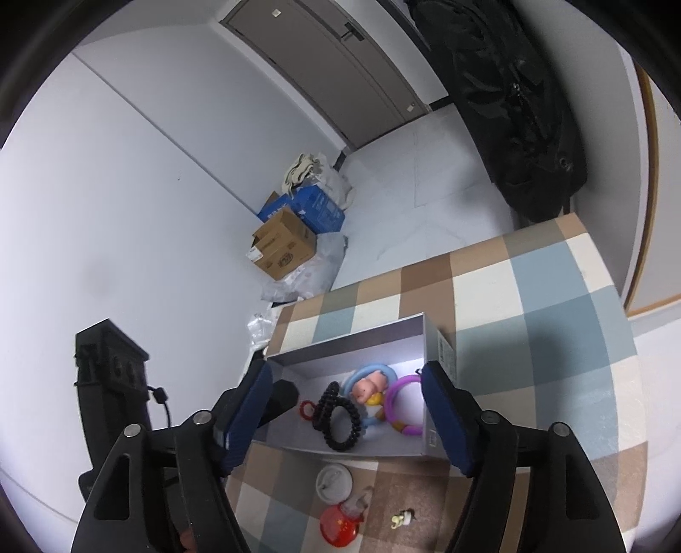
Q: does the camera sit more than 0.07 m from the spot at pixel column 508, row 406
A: Yes
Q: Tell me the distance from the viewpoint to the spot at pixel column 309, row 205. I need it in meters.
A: 1.263 m
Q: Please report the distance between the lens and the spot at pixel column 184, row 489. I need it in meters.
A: 0.039 m
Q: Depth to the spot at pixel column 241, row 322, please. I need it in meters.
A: 1.126 m
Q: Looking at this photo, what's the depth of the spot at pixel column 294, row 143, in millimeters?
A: 1734 mm
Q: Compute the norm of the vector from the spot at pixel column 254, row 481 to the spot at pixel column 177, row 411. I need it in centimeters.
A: 79.7 cm
